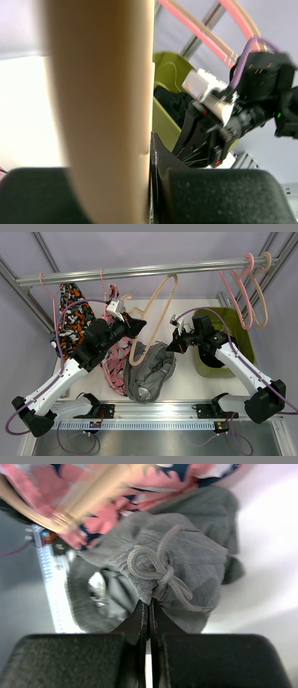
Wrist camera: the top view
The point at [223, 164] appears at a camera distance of 27.4 inches.
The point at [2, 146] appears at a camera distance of 16.2 inches.
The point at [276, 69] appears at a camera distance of 9.2 inches.
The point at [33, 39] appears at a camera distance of 22.8 inches.
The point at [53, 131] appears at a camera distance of 18.9 inches.
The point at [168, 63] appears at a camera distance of 27.4 inches.
